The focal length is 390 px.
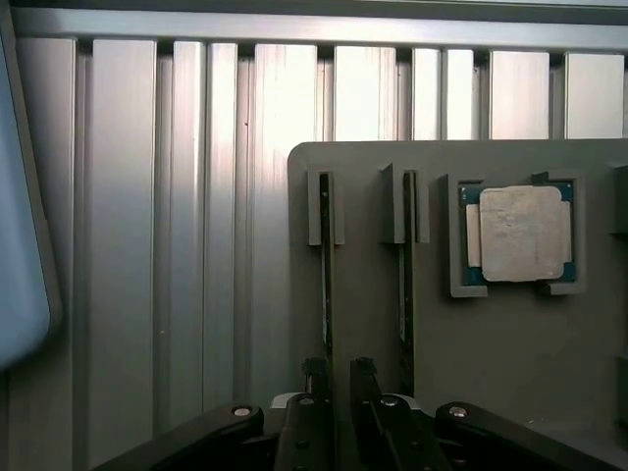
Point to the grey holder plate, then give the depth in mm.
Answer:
[378,324], 185 mm

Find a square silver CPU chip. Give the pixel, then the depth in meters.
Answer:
[520, 235], 0.174 meters

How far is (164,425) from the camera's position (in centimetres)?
19.1

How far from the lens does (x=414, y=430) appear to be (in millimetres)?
89

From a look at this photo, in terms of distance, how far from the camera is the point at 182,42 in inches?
7.57

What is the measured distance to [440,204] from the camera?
0.183 metres

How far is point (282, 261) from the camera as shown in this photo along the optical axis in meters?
0.190

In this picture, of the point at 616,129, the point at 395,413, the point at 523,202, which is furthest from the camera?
the point at 616,129

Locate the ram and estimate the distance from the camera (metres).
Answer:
(326, 295), 0.177 metres

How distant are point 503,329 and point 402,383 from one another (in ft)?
0.186

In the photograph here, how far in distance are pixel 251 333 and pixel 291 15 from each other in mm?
161

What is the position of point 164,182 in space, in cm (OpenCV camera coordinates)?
(-7.4, -2.9, 19.2)

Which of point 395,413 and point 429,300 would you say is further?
point 429,300

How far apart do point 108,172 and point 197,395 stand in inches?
4.71

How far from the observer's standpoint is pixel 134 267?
190 mm

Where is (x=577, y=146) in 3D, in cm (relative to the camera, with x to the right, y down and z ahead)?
(13.2, -4.7, 19.0)

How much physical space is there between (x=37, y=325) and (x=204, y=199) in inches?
3.48

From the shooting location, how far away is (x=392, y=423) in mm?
93

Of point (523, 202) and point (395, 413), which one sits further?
point (523, 202)

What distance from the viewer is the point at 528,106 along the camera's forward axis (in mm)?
196
